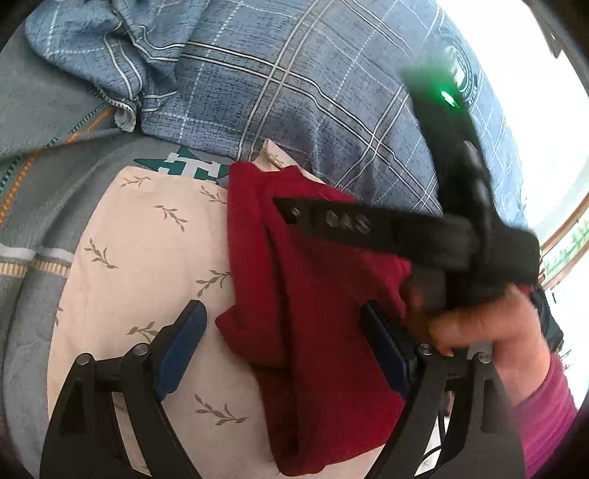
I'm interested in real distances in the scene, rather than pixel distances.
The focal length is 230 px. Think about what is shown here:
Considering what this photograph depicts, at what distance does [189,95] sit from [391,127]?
25.0 centimetres

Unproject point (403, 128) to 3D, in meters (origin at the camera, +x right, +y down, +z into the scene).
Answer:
(0.165, -0.155, 0.253)

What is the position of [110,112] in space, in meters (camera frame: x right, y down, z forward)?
(-0.151, -0.112, 0.130)

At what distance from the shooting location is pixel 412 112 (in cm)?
24.2

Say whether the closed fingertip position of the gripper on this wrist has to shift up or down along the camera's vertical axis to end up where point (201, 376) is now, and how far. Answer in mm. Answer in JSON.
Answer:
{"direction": "down", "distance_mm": 29}

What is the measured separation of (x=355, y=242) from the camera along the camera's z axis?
88mm

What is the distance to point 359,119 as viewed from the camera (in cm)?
23.5

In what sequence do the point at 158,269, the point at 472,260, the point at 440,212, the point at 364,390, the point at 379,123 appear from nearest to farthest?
1. the point at 472,260
2. the point at 364,390
3. the point at 158,269
4. the point at 379,123
5. the point at 440,212

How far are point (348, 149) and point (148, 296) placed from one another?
257 millimetres

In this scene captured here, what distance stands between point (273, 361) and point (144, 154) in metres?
0.20

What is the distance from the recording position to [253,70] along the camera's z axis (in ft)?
0.59

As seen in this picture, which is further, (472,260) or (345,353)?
(345,353)

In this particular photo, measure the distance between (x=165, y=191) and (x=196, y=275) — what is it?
0.07m

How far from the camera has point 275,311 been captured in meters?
0.11

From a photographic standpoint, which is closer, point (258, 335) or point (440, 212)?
point (258, 335)

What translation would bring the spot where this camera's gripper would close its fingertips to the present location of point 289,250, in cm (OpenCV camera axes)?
(0.4, -3.0, 0.0)

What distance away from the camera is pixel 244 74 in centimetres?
18.2

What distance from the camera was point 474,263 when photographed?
0.07 meters

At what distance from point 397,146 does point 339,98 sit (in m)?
0.11

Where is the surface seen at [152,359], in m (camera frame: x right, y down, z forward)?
(-0.047, 0.042, 0.063)

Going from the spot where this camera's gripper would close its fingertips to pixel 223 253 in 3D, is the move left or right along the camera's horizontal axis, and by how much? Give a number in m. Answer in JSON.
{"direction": "left", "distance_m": 0.038}

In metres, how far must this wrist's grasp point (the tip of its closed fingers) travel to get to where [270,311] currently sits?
0.02

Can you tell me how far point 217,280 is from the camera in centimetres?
12.4

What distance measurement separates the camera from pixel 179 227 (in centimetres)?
13.2

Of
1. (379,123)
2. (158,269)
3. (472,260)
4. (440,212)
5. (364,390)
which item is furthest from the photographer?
(440,212)

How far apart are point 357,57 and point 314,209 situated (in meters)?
0.24
